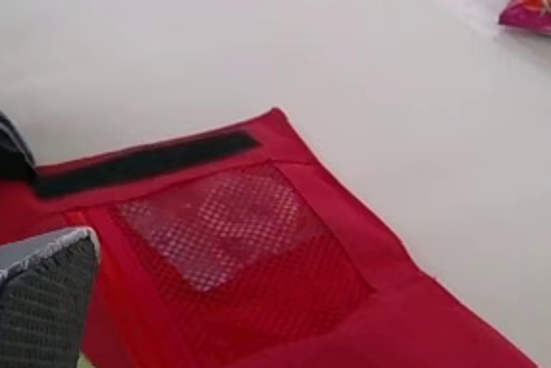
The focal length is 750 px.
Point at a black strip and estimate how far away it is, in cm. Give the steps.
Pixel: (166, 158)
Opposite edges: (35, 188), (253, 137)
Size in the image = √((253 − 35)² + (188 − 137)²) = 224 px
Actual size ≈ 12.4 cm
Depth = focal length × actual size / size in the image = 750 × 12.4 / 224 = 41.5 cm
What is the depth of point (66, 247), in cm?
9.5
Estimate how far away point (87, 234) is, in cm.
10.4
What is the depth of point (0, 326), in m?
0.073
